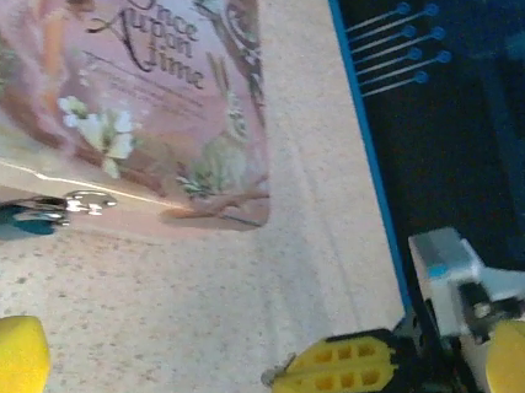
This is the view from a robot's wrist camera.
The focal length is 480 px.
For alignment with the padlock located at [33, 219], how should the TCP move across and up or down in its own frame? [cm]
You'd move 9.9 centimetres to the left and 3.9 centimetres down.
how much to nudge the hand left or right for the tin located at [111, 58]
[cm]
Roughly 6.9 centimetres to the left.
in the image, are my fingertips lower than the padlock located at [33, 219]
Yes.
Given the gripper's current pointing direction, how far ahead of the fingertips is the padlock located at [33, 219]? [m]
0.102 metres or so.
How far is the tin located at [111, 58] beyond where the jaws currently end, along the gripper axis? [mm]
Estimated 141 millimetres.
